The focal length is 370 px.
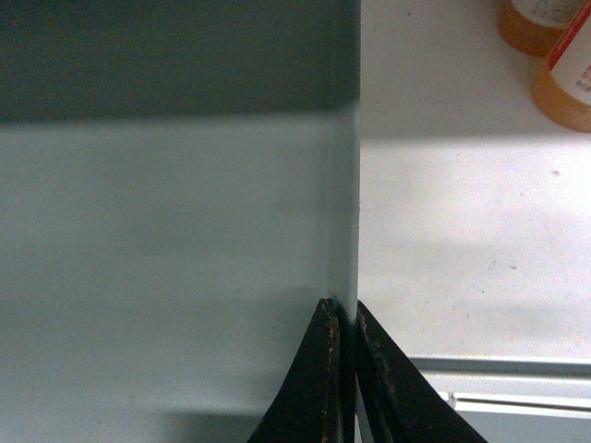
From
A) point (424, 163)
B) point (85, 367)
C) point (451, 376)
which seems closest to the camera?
point (85, 367)

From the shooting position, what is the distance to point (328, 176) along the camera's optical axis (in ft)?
0.399

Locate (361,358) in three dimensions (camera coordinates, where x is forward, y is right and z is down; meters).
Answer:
(0.084, 0.013, 0.030)

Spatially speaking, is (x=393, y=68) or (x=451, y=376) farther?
(x=393, y=68)

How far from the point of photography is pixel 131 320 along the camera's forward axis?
4.39 inches

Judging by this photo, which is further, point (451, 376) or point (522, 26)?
point (522, 26)

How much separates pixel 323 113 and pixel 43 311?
0.113 meters

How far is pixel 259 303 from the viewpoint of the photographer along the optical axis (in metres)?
0.109

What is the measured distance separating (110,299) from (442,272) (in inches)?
6.59

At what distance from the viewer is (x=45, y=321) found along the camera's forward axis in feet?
0.383

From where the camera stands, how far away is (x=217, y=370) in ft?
0.348

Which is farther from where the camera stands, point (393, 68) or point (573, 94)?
point (393, 68)

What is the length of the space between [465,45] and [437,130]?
0.078 m

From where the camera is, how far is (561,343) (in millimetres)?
190

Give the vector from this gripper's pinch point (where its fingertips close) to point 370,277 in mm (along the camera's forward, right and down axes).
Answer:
(111, 30, 5)

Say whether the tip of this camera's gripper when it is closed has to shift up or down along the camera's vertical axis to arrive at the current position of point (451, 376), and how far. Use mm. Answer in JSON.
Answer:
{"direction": "down", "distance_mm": 55}

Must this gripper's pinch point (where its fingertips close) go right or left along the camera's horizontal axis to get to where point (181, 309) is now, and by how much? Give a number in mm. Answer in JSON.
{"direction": "left", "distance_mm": 46}

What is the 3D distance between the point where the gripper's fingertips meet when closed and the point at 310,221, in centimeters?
3.0

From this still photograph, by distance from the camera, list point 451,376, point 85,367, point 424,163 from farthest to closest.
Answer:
point 424,163 > point 451,376 > point 85,367

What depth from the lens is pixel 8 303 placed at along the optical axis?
0.401 feet

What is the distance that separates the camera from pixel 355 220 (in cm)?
11.1

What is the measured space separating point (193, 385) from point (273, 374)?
2.4 cm

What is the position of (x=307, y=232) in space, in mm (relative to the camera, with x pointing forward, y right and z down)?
(115, 1, 1)

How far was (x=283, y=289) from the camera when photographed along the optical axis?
109 mm

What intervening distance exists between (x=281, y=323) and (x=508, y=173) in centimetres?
18.8

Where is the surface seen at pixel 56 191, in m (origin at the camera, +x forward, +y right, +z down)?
(0.133, -0.089, -0.014)

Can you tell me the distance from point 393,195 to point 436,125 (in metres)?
0.060
